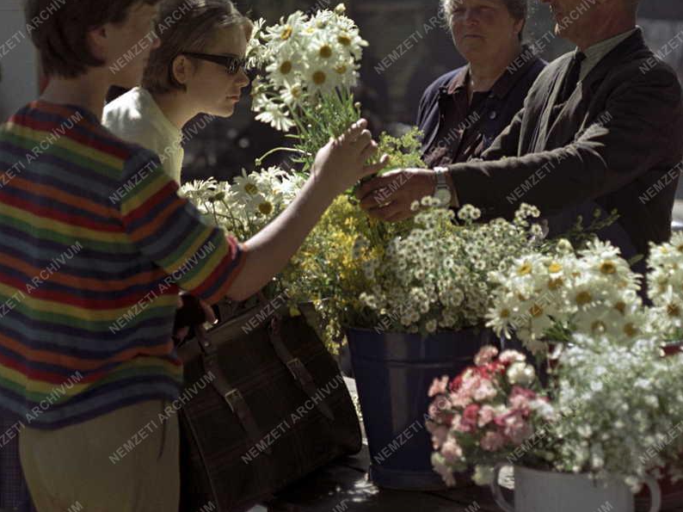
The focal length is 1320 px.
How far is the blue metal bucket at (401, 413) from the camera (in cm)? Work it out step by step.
Edge pixels: (419, 333), (419, 491)
Actual size ≈ 32.0 cm
Apparent size = 491 - 333 = 158 px
Depth = focal length · actual size / apparent size = 1320 · 32.0 / 158 = 267.3 cm
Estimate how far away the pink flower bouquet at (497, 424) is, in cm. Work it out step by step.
Edge pixels: (487, 346), (487, 486)
Actual size ≈ 24.5 cm
Apparent size = 486 - 346 = 140 px
Depth = focal length · actual size / apparent size = 1320 · 24.5 / 140 = 231.0 cm
